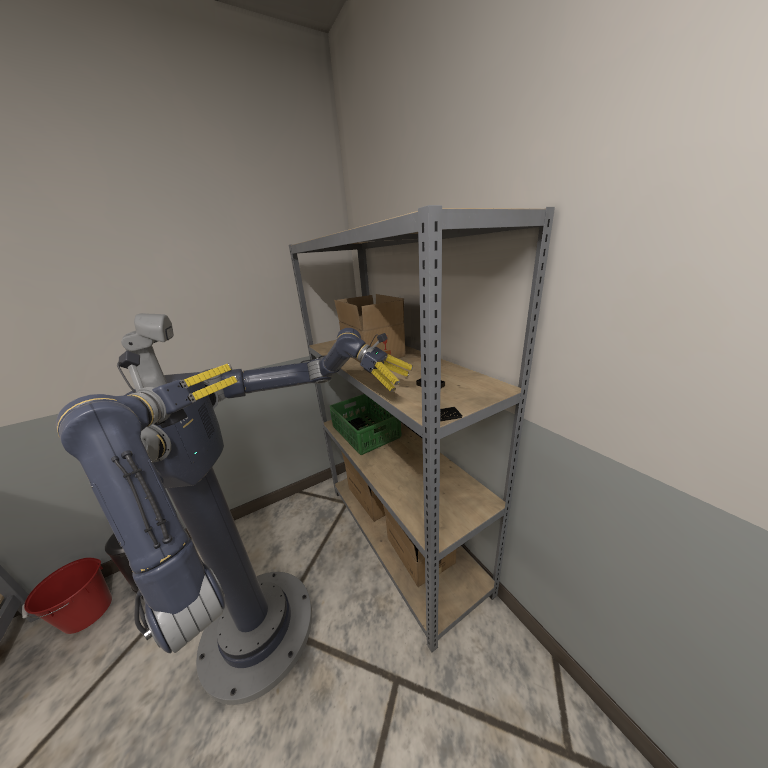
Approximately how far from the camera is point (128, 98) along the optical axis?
124.1 cm

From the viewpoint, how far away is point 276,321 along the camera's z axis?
184.2cm

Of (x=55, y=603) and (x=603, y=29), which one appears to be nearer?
(x=603, y=29)

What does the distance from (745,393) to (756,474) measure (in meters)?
0.183

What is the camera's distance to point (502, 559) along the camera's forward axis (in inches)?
55.71

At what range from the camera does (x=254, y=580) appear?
1.319 m

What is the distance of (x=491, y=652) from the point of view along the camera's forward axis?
4.351 ft

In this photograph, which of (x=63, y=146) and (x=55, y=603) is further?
(x=55, y=603)

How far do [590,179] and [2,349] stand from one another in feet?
7.667

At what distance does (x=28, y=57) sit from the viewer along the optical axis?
3.562 feet

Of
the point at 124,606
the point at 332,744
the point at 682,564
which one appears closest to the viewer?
the point at 682,564

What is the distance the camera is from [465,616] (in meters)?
1.411

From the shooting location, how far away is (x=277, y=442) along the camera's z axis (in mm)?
2114

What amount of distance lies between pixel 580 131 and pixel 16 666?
10.317ft

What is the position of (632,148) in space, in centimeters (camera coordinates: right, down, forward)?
(56.4, -53.5, 65.0)

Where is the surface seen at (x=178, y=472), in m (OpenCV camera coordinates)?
(-0.636, 0.274, 0.885)

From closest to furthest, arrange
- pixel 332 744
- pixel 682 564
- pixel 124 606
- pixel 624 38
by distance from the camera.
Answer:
pixel 624 38 < pixel 682 564 < pixel 332 744 < pixel 124 606

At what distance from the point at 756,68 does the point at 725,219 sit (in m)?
0.233

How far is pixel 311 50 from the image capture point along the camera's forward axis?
1.503m

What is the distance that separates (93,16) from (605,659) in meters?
3.182

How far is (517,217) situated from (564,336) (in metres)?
0.385

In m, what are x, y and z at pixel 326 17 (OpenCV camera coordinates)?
(-0.284, -1.812, 1.414)
